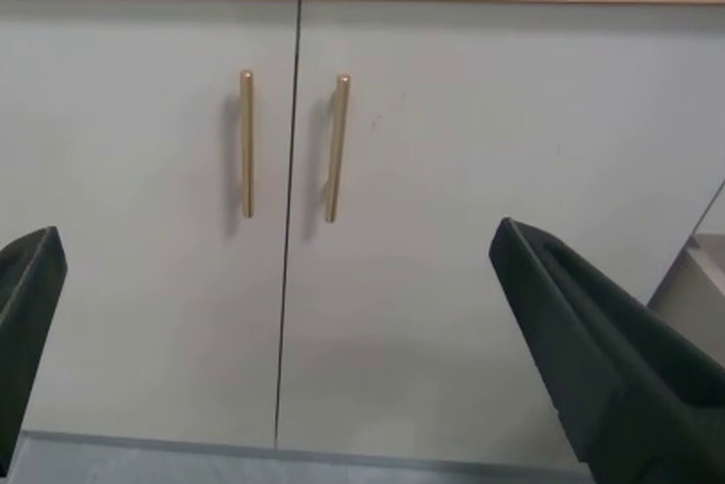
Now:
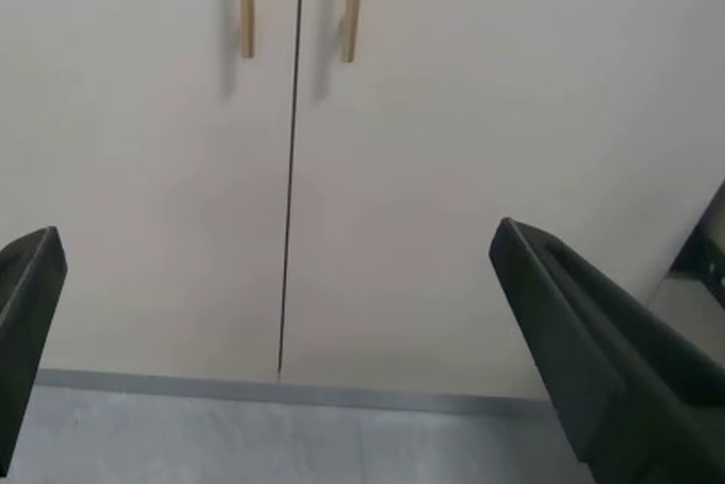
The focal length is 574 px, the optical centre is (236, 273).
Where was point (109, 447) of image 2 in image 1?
out of view
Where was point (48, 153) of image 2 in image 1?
[76, 273]
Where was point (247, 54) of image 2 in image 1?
[248, 213]
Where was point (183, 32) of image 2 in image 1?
[193, 190]
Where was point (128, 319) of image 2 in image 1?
[143, 397]
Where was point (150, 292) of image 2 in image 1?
[162, 377]
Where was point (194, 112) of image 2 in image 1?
[201, 247]
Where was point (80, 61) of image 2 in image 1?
[105, 208]
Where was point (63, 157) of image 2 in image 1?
[88, 276]
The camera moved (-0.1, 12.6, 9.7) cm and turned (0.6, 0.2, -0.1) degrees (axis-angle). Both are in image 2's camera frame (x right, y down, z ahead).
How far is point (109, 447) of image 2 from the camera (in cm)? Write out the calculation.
In image 1: out of view, so can't triangulate
Depth ≈ 81.9 cm
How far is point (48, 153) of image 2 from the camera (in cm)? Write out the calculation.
In image 1: (76, 273)
Lens distortion: small
Corrected for the turn = (76, 273) rotated by (-0.6, -0.2, 0.1) degrees = (74, 279)
Parallax in y = 279 - 153 = 126 px
Pixels from centre = 279 - 273 = 6 px
Depth = (focal length · move down - pixels from centre · move ahead) / parallax = (574 · 12.6 - 6 · 9.7) / 126 = (7232.4 - 58.2) / 126 = 7174.2 / 126 = 56.9 cm
